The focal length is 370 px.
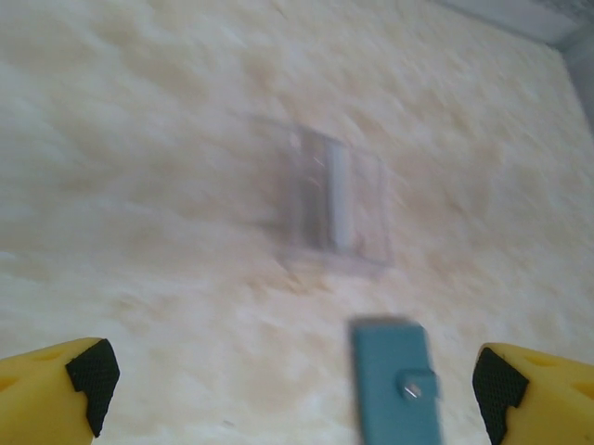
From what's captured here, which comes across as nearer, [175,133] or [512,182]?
[175,133]

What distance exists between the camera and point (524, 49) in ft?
2.079

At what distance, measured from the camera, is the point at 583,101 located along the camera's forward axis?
69.6cm

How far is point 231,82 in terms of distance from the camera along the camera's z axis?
352 millimetres

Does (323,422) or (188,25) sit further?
(188,25)

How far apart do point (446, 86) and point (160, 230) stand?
1.410 feet

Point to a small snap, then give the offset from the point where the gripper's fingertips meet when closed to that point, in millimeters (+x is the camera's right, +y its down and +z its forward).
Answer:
(408, 390), offset (98, 104, 210)

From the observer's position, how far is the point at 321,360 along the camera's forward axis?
0.299m

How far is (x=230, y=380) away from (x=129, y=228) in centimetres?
13.5

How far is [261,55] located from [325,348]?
0.296m

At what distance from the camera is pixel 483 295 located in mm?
397

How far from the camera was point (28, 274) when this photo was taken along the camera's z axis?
23.6 cm

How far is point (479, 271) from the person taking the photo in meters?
0.408

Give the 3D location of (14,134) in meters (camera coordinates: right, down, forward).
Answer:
(-0.199, -0.065, 0.259)

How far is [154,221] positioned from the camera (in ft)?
0.919

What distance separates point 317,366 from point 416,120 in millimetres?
316

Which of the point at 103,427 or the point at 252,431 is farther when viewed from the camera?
the point at 252,431

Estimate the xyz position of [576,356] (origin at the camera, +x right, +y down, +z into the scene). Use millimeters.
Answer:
(339, 155, 428)
